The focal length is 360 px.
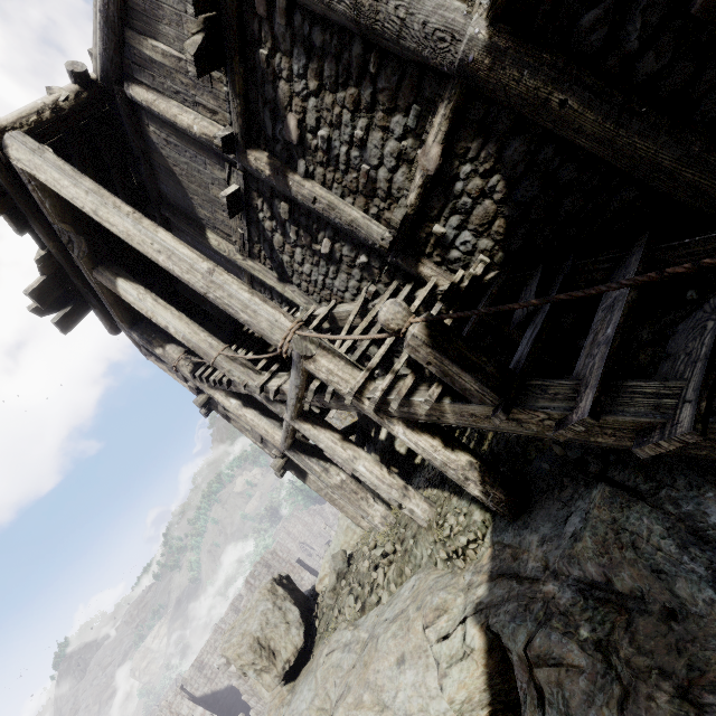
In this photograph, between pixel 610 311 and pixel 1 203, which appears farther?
pixel 1 203

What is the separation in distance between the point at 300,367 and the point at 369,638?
186 inches

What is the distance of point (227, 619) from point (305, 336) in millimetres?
41499

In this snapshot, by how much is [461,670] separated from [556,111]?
16.9 feet

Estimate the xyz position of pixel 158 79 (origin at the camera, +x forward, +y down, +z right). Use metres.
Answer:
(5.53, -4.29, -3.08)

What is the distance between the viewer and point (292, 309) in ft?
26.9

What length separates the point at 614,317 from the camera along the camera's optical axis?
2.74 m

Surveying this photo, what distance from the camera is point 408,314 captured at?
2.96 metres

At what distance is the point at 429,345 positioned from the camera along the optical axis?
2830 millimetres

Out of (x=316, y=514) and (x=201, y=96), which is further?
(x=316, y=514)

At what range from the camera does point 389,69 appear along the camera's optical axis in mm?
3625

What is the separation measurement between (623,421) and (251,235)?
6735 millimetres

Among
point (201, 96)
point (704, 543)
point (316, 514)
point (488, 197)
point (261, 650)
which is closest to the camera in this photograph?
point (704, 543)

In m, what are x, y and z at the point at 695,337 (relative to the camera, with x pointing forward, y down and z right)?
(2.40, -0.14, 2.26)

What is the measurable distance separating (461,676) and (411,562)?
2539 mm

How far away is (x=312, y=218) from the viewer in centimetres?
580

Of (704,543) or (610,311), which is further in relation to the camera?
(610,311)

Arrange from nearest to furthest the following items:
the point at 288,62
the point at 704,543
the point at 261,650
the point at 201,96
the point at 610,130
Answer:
1. the point at 704,543
2. the point at 610,130
3. the point at 288,62
4. the point at 201,96
5. the point at 261,650

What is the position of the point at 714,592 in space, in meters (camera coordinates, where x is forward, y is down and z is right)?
(1.90, 1.24, 1.89)

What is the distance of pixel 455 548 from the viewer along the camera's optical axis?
4656mm

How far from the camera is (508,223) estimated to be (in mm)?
4039

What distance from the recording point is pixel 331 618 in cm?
832

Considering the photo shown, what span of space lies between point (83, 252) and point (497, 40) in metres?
7.10
